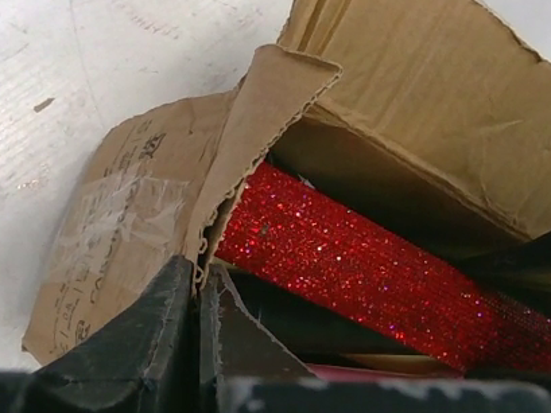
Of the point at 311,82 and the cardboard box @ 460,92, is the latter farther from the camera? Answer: Yes.
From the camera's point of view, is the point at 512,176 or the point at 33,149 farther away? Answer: point at 33,149
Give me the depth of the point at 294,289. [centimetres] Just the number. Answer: 21.0
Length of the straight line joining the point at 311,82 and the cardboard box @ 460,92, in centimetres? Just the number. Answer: 10.9
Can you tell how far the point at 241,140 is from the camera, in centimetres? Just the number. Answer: 14.2
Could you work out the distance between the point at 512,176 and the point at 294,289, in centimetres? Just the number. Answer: 11.2
